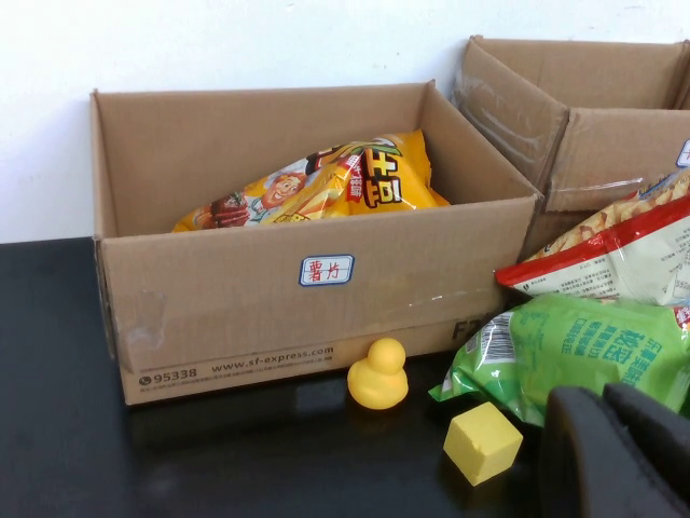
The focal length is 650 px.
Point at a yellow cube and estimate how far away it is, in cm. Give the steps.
Position in the image: (481, 440)
Edges: (459, 414), (505, 470)
Size in the image = √((505 - 459)² + (470 - 414)²) = 72 px
Real size ≈ 5.1 cm
Distance = focal length × real size / size in the image = 650 × 5.1 / 72 = 46.0 cm
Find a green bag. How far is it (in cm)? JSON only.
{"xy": [582, 351], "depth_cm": 43.0}
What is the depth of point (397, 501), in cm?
44.2
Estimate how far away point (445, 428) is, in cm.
50.0
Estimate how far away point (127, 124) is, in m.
0.57
